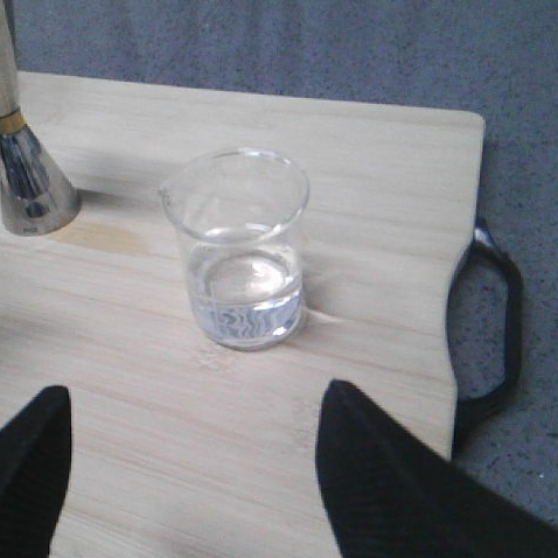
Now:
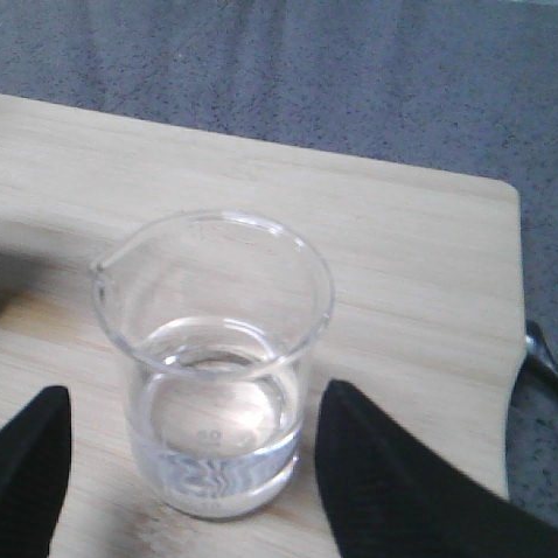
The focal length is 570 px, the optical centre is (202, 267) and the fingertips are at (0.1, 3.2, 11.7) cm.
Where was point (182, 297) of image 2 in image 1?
[218, 209]
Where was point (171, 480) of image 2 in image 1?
[218, 325]
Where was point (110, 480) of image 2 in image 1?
[179, 333]
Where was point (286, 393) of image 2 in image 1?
[289, 265]
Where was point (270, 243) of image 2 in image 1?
[272, 166]
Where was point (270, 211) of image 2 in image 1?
[283, 151]
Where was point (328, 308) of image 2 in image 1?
[305, 200]
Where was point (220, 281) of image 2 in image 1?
[241, 195]
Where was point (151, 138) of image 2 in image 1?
[187, 101]
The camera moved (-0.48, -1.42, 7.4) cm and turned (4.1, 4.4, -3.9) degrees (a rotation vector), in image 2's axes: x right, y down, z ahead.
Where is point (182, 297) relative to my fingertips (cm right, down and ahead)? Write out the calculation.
Match in image 1: (218, 209)
Lens distortion: small
With the camera's turn undone = (218, 209) rotated by (-4.1, -4.4, 3.9) degrees = (177, 250)
Shift in y = 250 − 297 = -47 px
Pixels from centre = 250 − 267 = -17 px
Depth = (focal length × move down − pixels from centre × move ahead) / shift = (570 × (-1.42) − (-17) × 7.4) / (-47) = (-809.4 − (-125.8)) / (-47) = -683.6 / (-47) = 14.5 cm
Right of the camera = (x − centre x) × depth / focal length = (182 − 202) × 14.5 / 570 = -0.5 cm
Down from the camera = (y − centre y) × depth / focal length = (297 − 267) × 14.5 / 570 = 0.8 cm
Offset = (right, down, depth) − fingertips = (-0.5, 0.8, 14.5) − (0.1, 3.2, 11.7) = (-0.6, -2.4, 2.8) cm
Would closing now pinch that exact spot? no
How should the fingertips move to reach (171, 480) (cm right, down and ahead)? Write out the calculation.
Match in image 1: (218, 325)
Lens distortion: small
With the camera's turn undone = (218, 325) rotated by (-4.1, -4.4, 3.9) degrees = (169, 366)
Shift in y = 366 − 480 = -114 px
Pixels from centre = 366 − 267 = 99 px
Depth = (focal length × move down − pixels from centre × move ahead) / shift = (570 × (-1.42) − 99 × 7.4) / (-114) = (-809.4 − 732.6) / (-114) = -1542 / (-114) = 13.5 cm
Right of the camera = (x − centre x) × depth / focal length = (171 − 202) × 13.5 / 570 = -0.7 cm
Down from the camera = (y − centre y) × depth / focal length = (480 − 267) × 13.5 / 570 = 5.0 cm
Offset = (right, down, depth) − fingertips = (-0.7, 5.0, 13.5) − (0.1, 3.2, 11.7) = (-0.8, 1.8, 1.8) cm
Would closing now pinch that exact spot? no
